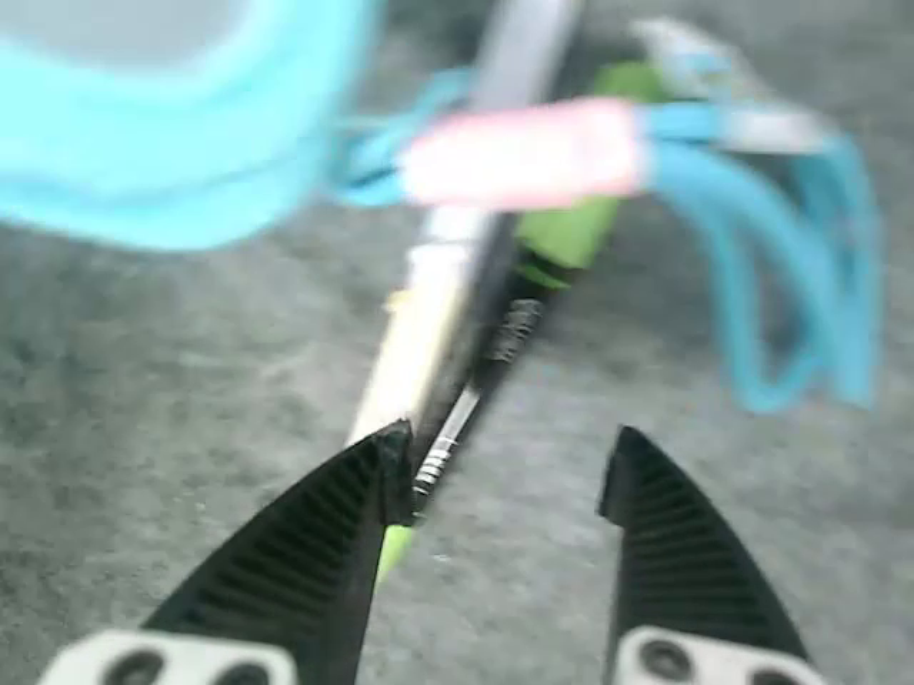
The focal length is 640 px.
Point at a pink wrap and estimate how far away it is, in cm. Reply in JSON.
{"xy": [563, 153], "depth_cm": 9.1}
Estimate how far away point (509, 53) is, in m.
0.124
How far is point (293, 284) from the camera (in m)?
0.144
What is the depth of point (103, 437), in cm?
16.0
